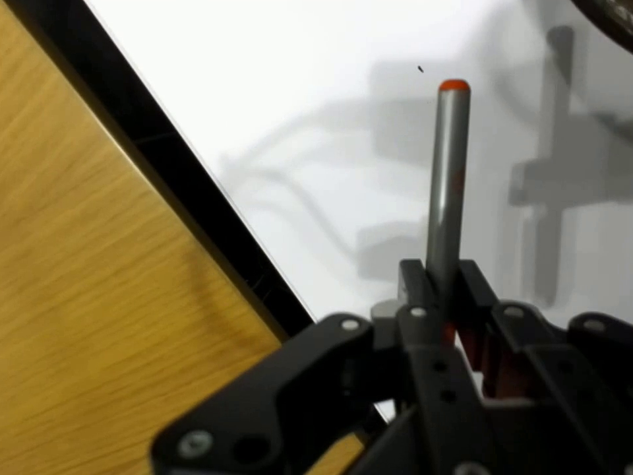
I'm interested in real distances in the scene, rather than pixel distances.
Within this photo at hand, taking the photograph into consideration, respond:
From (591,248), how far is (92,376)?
0.320 meters

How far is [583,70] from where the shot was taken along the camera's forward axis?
207 millimetres

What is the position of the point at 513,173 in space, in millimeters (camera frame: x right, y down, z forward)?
(97, -32, 233)

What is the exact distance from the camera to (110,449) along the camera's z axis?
14.39 inches

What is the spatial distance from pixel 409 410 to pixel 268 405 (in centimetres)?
2.7

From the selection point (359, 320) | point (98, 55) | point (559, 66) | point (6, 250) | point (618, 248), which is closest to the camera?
point (359, 320)

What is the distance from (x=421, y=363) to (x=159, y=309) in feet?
0.768

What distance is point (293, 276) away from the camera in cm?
28.9

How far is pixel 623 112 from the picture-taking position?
0.210 m

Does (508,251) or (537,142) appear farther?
(508,251)

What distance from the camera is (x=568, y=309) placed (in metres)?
0.255

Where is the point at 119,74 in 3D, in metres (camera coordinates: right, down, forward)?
(-0.103, -0.086, 0.263)

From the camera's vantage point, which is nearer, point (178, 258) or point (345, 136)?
point (345, 136)

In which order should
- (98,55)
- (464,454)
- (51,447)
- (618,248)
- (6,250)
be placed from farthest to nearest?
(51,447)
(6,250)
(98,55)
(618,248)
(464,454)

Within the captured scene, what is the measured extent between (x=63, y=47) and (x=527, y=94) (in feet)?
0.769

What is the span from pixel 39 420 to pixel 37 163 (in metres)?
0.204

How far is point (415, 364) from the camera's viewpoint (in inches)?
3.81

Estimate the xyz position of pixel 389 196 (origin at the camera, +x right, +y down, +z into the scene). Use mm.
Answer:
(39, -21, 253)

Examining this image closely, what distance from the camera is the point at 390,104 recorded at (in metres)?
0.233

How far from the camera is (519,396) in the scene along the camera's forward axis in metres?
0.104

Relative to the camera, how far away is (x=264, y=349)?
29.5 cm

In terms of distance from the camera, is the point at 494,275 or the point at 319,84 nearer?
the point at 319,84

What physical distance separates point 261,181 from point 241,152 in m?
0.018
